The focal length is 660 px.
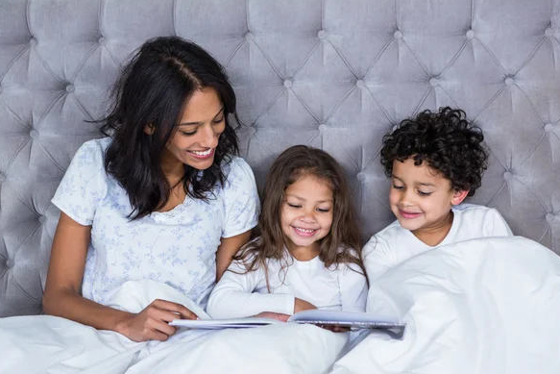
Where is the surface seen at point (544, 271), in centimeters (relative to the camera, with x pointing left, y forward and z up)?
(-62, 156, -20)

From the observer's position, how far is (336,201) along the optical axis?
176cm

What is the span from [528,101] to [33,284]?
57.6 inches

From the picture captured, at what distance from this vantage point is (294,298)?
1675 mm

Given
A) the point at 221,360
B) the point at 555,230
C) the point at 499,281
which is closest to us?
the point at 221,360

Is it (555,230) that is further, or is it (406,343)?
(555,230)

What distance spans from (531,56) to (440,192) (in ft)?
1.50

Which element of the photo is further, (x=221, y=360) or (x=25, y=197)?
(x=25, y=197)

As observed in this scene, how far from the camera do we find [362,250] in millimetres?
1796

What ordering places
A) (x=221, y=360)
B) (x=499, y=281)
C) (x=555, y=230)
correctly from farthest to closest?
(x=555, y=230), (x=499, y=281), (x=221, y=360)

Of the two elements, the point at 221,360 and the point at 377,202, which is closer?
the point at 221,360

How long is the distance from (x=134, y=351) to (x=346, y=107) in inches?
33.6

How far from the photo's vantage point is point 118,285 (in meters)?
1.68

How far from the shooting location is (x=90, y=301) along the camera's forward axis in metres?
1.61

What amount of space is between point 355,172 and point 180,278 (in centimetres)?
57

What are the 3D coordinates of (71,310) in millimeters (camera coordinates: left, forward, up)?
(500, 1590, -295)

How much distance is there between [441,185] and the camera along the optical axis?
1.72 metres

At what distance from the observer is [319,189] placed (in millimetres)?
1738

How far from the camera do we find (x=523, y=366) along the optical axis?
1.43 metres

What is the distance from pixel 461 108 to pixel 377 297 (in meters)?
0.59

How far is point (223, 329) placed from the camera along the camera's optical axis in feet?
4.65

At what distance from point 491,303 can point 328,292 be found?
1.43 feet

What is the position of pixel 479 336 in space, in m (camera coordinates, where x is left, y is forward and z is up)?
(-0.43, 1.42, -0.32)
